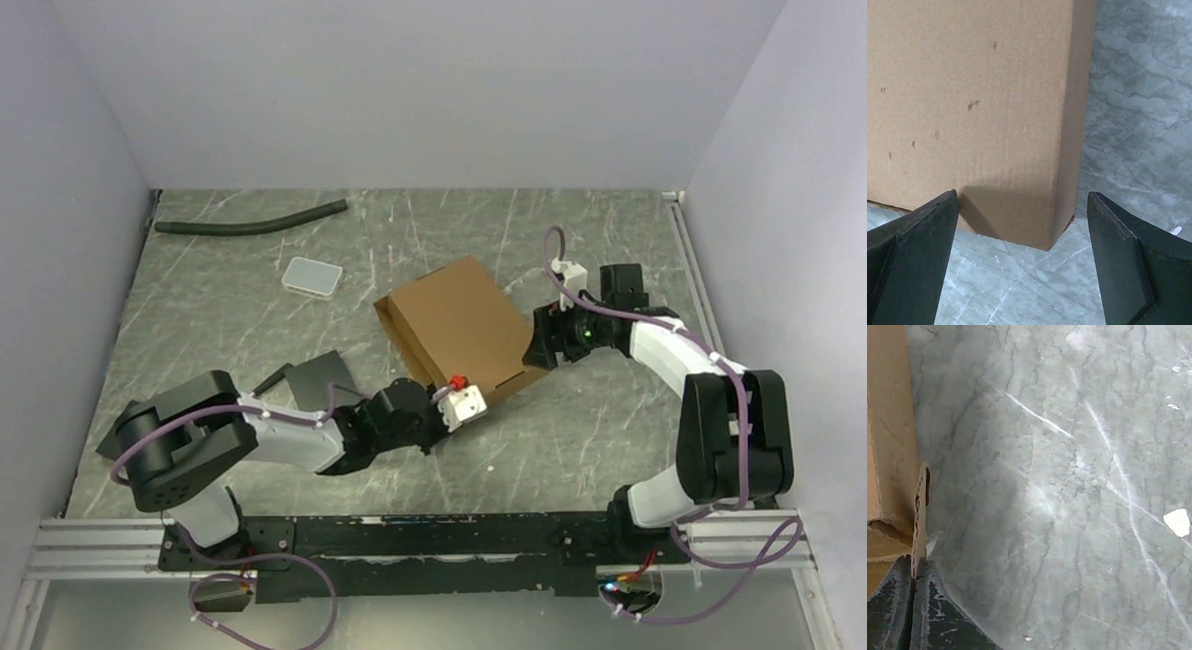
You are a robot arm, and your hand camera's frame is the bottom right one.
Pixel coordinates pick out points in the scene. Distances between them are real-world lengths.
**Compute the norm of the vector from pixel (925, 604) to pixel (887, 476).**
I get 4.2 cm.

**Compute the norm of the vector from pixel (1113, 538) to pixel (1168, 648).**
I get 4.2 cm.

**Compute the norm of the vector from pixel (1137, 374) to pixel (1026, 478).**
I get 5.9 cm.

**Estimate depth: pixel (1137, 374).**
The depth is 19.0 cm.

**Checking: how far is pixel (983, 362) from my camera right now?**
Depth: 18.9 cm.

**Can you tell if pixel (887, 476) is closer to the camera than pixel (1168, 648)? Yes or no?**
Yes.

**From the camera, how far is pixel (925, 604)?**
Maybe 9.7 cm.

